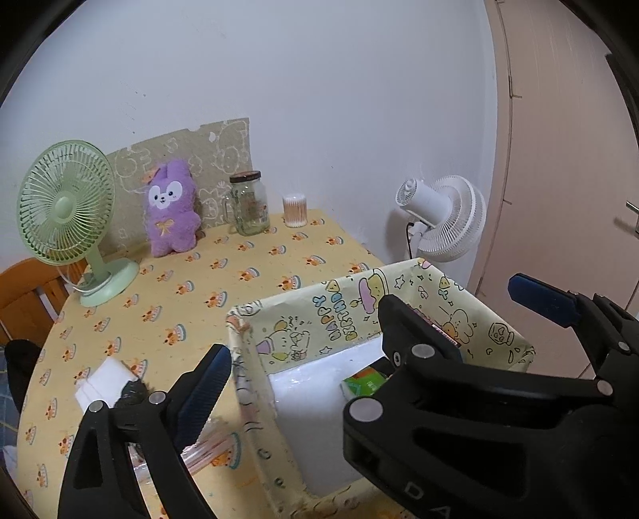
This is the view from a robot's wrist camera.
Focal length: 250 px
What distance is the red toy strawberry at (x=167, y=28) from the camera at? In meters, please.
No red toy strawberry visible
